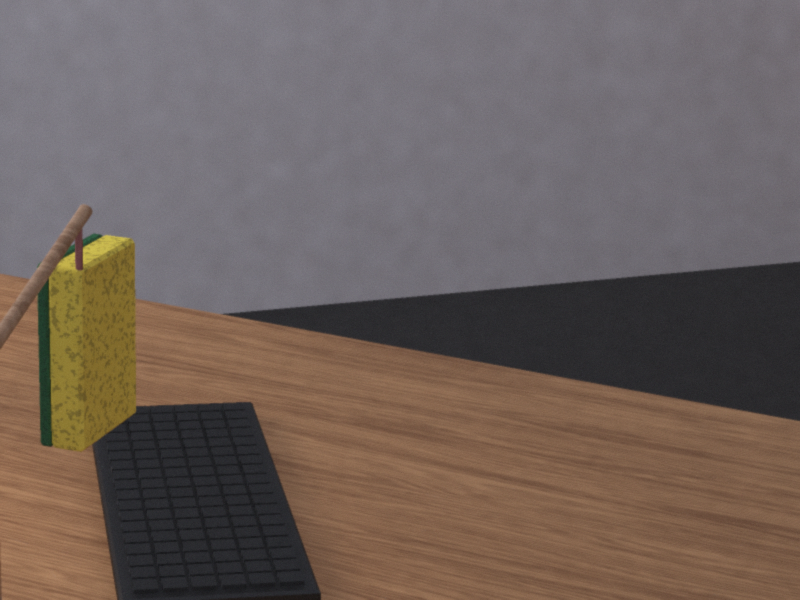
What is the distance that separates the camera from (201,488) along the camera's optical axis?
163.4 centimetres

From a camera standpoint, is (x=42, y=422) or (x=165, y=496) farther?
(x=165, y=496)

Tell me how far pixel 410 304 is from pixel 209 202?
1.684 ft

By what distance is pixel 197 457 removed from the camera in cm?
169.1

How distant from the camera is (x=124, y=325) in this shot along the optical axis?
1.180m

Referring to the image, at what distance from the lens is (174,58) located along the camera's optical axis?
15.450ft

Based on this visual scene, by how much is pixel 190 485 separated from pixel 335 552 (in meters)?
0.130

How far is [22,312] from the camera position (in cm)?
107.0

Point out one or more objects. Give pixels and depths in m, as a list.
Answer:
- sponge (87, 344): 1.141 m

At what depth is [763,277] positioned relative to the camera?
17.351ft

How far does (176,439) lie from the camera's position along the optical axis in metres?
1.727

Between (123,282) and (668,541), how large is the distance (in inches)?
22.73

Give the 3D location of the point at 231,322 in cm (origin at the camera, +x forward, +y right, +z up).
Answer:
(205.0, -15.1, -2.0)

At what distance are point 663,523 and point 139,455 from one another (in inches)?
15.30

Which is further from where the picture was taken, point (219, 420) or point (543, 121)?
point (543, 121)

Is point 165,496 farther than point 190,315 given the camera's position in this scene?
No

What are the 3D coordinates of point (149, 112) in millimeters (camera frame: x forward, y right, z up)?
(4724, -519, 388)

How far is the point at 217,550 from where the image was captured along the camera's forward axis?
1.533 m
